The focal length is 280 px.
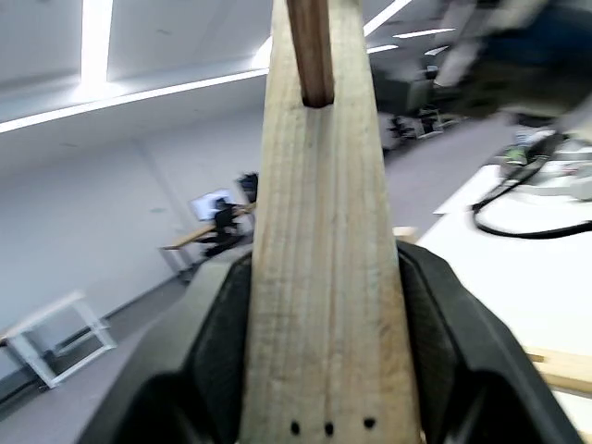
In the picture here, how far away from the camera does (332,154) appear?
0.090 metres

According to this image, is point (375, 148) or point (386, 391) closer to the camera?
point (386, 391)

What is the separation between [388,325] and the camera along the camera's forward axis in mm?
70

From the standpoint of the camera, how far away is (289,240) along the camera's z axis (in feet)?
0.266

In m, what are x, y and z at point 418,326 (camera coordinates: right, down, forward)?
(0.027, 0.021, 0.066)

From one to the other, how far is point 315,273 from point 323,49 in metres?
0.066

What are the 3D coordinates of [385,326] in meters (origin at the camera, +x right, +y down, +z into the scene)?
(0.020, 0.022, 0.070)

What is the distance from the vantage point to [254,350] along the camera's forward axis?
71mm

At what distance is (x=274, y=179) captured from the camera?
89 mm

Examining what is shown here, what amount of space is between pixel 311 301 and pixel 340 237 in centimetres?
2.0

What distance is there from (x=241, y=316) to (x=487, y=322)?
55 mm

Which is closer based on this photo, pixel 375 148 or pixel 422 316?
pixel 422 316

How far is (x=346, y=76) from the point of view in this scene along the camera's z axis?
10.2cm

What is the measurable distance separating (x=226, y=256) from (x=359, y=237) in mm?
38

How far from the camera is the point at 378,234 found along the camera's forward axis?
3.11 inches

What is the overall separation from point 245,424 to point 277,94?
101 millimetres

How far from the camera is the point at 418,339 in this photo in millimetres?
66

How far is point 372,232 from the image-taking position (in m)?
0.079

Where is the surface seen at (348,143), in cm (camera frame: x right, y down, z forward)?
(1.4, -3.0, 9.1)
